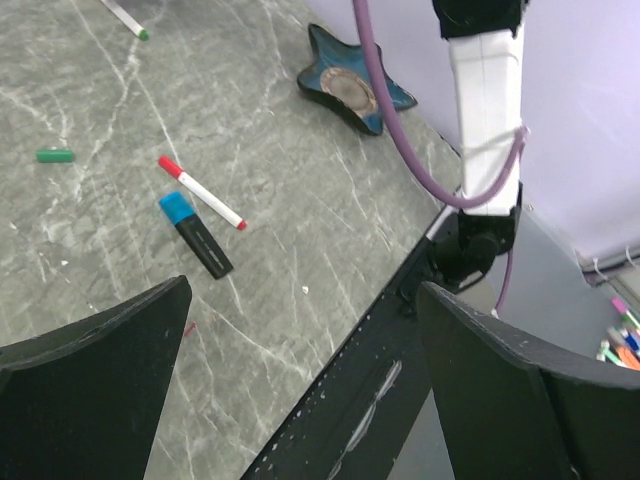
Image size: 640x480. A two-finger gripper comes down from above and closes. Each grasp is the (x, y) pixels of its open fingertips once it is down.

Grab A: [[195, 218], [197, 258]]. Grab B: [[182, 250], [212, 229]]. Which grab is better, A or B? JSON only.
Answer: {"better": "B", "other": "too_narrow"}

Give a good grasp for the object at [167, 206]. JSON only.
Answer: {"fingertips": [[176, 248], [214, 227]]}

